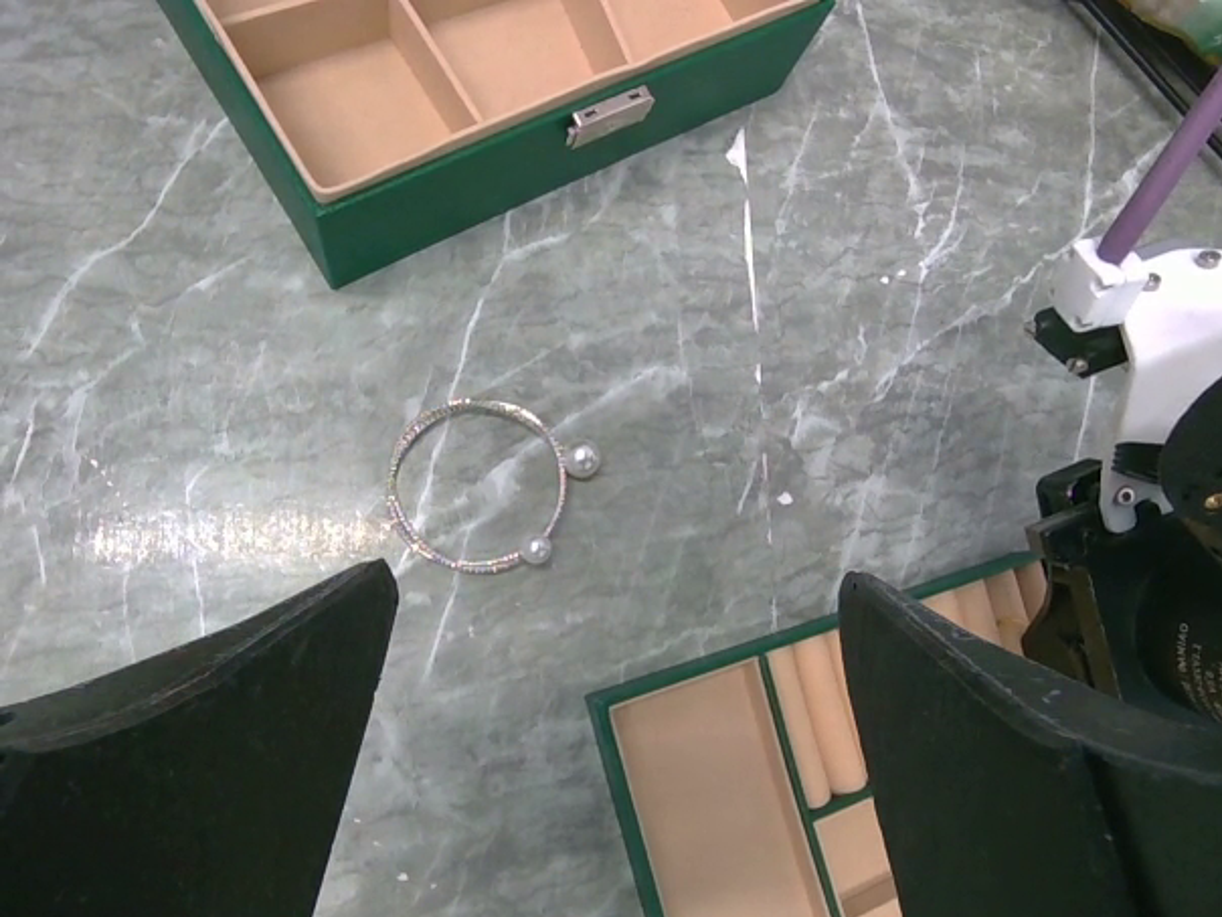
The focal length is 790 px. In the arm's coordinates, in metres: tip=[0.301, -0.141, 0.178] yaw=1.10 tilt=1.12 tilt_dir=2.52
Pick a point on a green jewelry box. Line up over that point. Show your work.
Green jewelry box: pixel (397, 122)
Going straight down, the gripper lands at: (505, 623)
Offset right in the image ≈ -0.056 m
Offset up in the image ≈ 0.200 m
Image right, in the arm's axes = (cos(yaw), sin(yaw)) = (cos(1.10), sin(1.10)) = (0.454, 0.891)
Image up, in the arm's axes = (-sin(yaw), cos(yaw)) = (-0.891, 0.454)
Move = offset right * image right + offset up * image up = -0.056 * (0.454, 0.891) + 0.200 * (-0.891, 0.454) = (-0.204, 0.041) m
Target = tip + move = (0.301, -0.141) + (-0.204, 0.041) = (0.097, -0.100) m
Distance to move = sqrt((-0.204)^2 + 0.041^2) = 0.208 m
Lined up to begin with (within 0.02 m)? 0.208 >= 0.02, so no
